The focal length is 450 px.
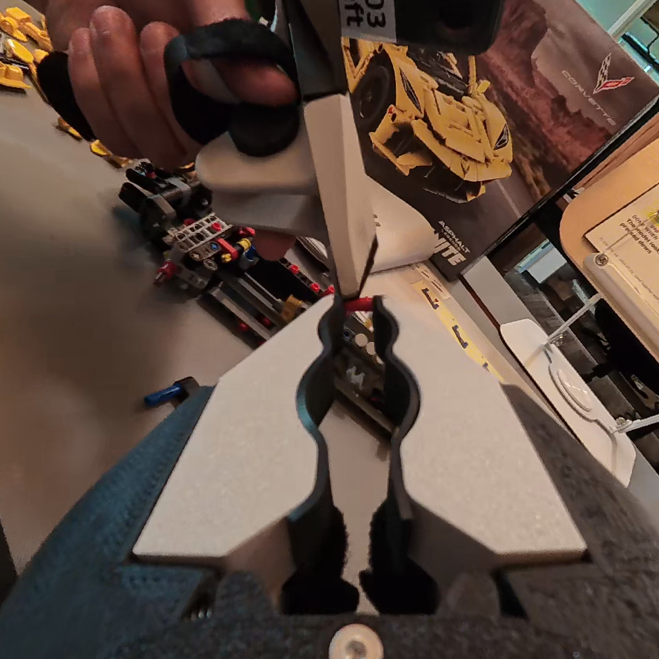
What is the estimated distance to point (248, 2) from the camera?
1.738ft

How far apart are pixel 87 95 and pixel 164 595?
19.2 cm

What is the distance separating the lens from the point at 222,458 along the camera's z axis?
0.079 metres

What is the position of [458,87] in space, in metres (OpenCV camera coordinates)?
(0.139, -0.253, 0.471)

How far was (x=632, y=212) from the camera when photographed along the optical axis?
44.1 cm

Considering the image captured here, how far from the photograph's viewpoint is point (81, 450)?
17.1 centimetres

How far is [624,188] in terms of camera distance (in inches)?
17.70

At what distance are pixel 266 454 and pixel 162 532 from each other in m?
0.020

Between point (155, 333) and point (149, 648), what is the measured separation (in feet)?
0.619

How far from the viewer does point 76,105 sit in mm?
197

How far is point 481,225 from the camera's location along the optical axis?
0.491 meters

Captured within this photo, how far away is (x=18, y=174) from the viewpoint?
0.238 metres

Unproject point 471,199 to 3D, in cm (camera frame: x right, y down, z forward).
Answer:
(16.0, -14.2, 49.0)

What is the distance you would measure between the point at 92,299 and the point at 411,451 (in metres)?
0.188

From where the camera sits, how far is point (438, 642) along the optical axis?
4.8 cm

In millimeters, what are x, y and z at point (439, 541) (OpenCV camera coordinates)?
(17, 32, 65)
